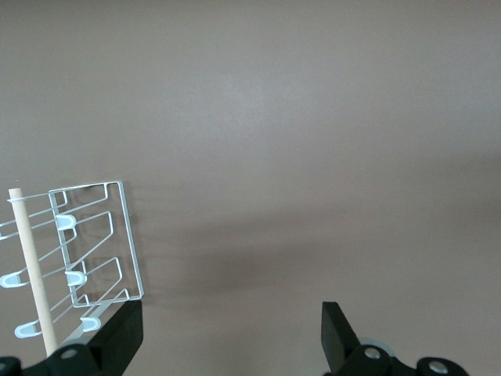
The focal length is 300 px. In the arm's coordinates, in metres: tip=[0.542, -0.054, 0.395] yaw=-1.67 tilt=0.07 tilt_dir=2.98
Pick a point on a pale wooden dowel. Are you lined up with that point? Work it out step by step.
Pale wooden dowel: pixel (18, 205)
Where the gripper would land: (248, 190)
Error right in the image ≈ -0.270 m
Error up in the image ≈ 0.019 m (measured in the arm's xy plane; from this camera angle, the point appears below the landing spot)
Image right, in the arm's axes = (cos(yaw), sin(yaw)) = (cos(-1.67), sin(-1.67)) = (-0.099, -0.995)
Image up, in the arm's axes = (-sin(yaw), cos(yaw)) = (0.995, -0.099)
Move = error right × image right + error up × image up = -0.270 × (-0.099, -0.995) + 0.019 × (0.995, -0.099) = (0.046, 0.267) m
Target = tip + move = (0.542, -0.054) + (0.046, 0.267) = (0.588, 0.213) m
Distance to move = √(0.046² + 0.267²) = 0.271 m
Lined up (within 0.02 m)? 0.271 ≥ 0.02, so no
